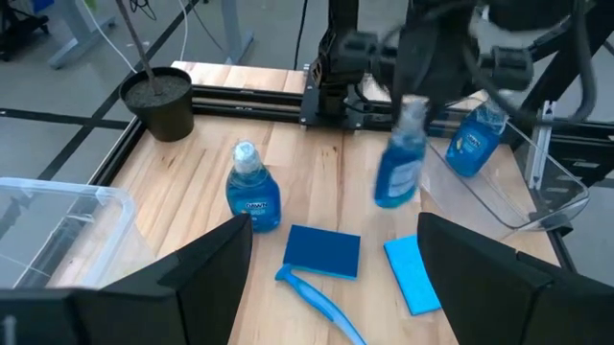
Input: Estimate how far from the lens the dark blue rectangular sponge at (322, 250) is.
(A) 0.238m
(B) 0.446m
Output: B
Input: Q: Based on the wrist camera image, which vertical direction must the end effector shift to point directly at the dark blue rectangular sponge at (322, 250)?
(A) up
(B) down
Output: B
